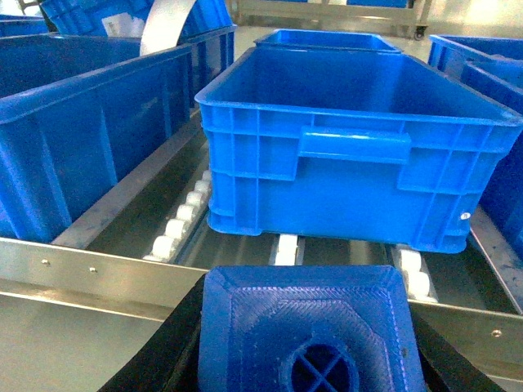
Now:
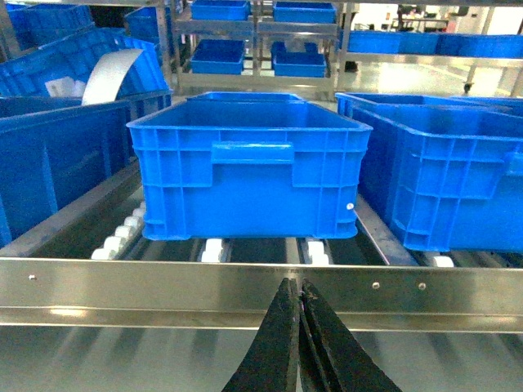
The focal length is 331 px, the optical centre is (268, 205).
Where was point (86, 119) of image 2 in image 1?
[145, 74]
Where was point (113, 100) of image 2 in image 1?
[174, 45]
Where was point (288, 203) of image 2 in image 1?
[386, 207]
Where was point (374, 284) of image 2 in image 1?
[494, 332]
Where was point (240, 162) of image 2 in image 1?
[336, 158]
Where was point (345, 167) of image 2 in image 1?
[473, 169]
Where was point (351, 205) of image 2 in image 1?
[468, 214]
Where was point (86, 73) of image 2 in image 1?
[145, 9]
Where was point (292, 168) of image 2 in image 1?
[402, 167]
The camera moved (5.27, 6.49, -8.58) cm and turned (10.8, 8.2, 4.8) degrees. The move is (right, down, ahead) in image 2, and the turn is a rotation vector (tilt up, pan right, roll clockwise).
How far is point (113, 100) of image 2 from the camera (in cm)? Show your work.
Same point in image 1: (174, 45)
Lens distortion: small
Without the rotation = (174, 45) rotated by (-10.8, -8.2, -4.8) degrees = (118, 120)
Shift in y = 120 - 100 = 20 px
Pixels from centre = 120 - 205 = -85 px
Depth = (focal length · move down - pixels from centre · move ahead) / shift = (331 · 6.49 - (-85) · (-8.58)) / 20 = (2148.19 - 729.3) / 20 = 1418.89 / 20 = 70.9 cm
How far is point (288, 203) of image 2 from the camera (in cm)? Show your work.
Same point in image 1: (386, 207)
Lens distortion: small
Without the rotation = (386, 207) rotated by (-10.8, -8.2, -4.8) degrees = (339, 261)
Shift in y = 261 - 203 = 58 px
Pixels from centre = 261 - 205 = 56 px
Depth = (focal length · move down - pixels from centre · move ahead) / shift = (331 · 6.49 - 56 · (-8.58)) / 58 = (2148.19 - (-480.48)) / 58 = 2628.67 / 58 = 45.3 cm
